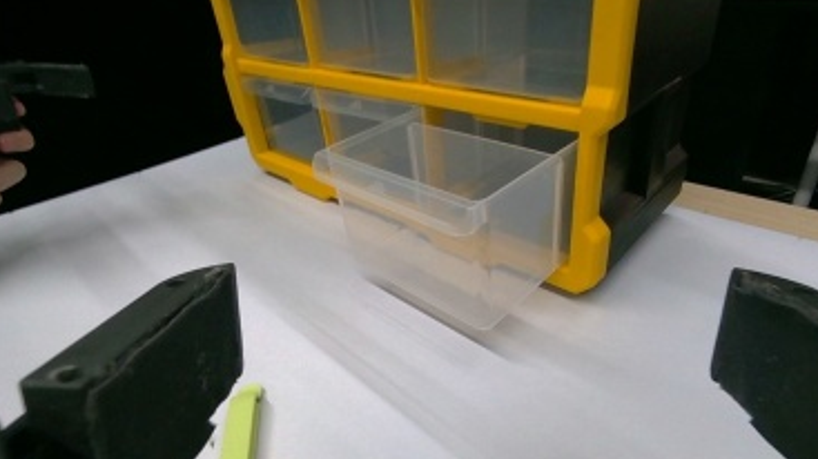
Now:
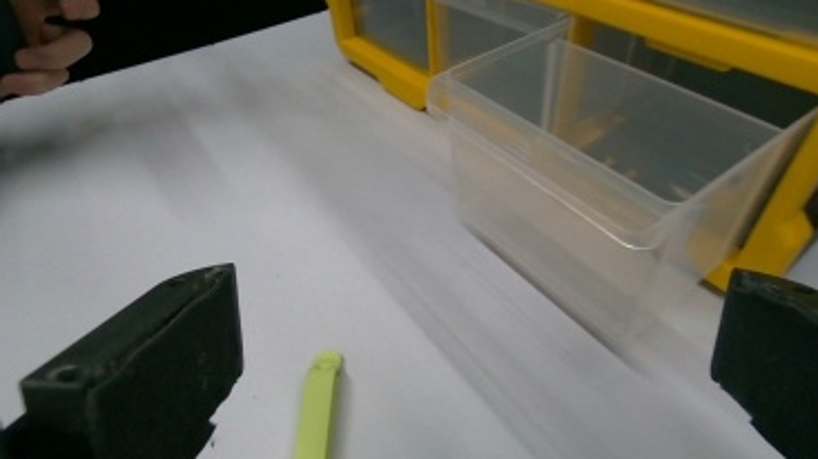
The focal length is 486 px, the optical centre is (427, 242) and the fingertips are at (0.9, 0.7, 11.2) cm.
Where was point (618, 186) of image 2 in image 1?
[444, 198]
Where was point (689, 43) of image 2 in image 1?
[498, 112]
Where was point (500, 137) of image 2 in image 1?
[367, 184]
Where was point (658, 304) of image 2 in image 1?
[505, 300]
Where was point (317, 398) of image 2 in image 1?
[239, 419]
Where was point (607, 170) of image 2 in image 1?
[439, 191]
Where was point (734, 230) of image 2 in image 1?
[556, 239]
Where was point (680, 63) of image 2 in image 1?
[500, 128]
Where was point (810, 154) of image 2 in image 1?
[582, 172]
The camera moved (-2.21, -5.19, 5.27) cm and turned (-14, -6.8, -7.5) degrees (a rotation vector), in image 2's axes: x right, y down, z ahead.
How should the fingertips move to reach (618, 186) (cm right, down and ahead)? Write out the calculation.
Match in image 1: (444, 198)
Lens distortion: small
With the camera's turn undone = (444, 198) rotated by (14, 6.8, 7.5) degrees = (519, 79)
Disparity in y = 79 - 186 = -107 px
Pixels from centre = 79 - 242 = -163 px
Depth = (focal length * move down - pixels from centre * move ahead) / disparity = (486 * (-5.19) - (-163) * 5.27) / (-107) = (-2522.34 - (-859.01)) / (-107) = -1663.33 / (-107) = 15.5 cm
Right of the camera = (x - centre x) * depth / focal length = (618 - 427) * 15.5 / 486 = 6.1 cm
Down from the camera = (y - centre y) * depth / focal length = (186 - 242) * 15.5 / 486 = -1.8 cm
From the fingertips = (right, down, depth) - fingertips = (6.1, -1.8, 15.5) - (0.9, 0.7, 11.2) = (5.2, -2.5, 4.3) cm
If I closed now, would that point be between the fingertips? no
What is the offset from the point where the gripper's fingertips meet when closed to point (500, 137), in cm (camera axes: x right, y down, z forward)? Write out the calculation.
Match in image 1: (367, 184)
Lens distortion: small
With the camera's turn undone = (367, 184) rotated by (14, 6.8, 7.5) degrees = (440, 54)
Disparity in y = 54 - 137 = -83 px
Pixels from centre = 54 - 242 = -188 px
Depth = (focal length * move down - pixels from centre * move ahead) / disparity = (486 * (-5.19) - (-188) * 5.27) / (-83) = (-2522.34 - (-990.76)) / (-83) = -1531.58 / (-83) = 18.5 cm
Right of the camera = (x - centre x) * depth / focal length = (500 - 427) * 18.5 / 486 = 2.8 cm
Down from the camera = (y - centre y) * depth / focal length = (137 - 242) * 18.5 / 486 = -4.0 cm
From the fingertips = (right, down, depth) - fingertips = (2.8, -4.0, 18.5) - (0.9, 0.7, 11.2) = (1.9, -4.7, 7.3) cm
If I closed now, would that point be between the fingertips? no
